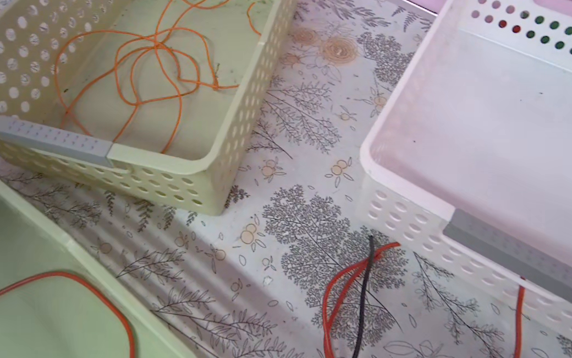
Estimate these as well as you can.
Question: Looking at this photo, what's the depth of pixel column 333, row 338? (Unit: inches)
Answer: 10.0

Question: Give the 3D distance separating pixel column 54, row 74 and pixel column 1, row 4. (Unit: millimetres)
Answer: 172

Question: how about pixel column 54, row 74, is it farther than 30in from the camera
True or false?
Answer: false

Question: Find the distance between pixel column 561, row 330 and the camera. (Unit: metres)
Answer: 0.248

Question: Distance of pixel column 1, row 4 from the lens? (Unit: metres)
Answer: 0.433

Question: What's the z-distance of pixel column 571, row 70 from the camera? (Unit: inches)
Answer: 15.0

